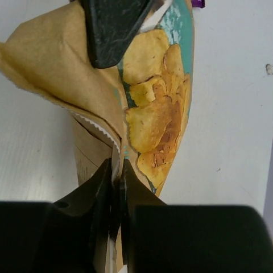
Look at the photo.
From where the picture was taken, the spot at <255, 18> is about 486 millimeters away.
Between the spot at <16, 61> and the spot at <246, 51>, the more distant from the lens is the spot at <246, 51>.
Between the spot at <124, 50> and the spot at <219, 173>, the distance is 384 millimeters.
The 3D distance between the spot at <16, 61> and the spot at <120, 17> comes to 49 millimeters.
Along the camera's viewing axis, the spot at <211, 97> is 420 millimeters out.
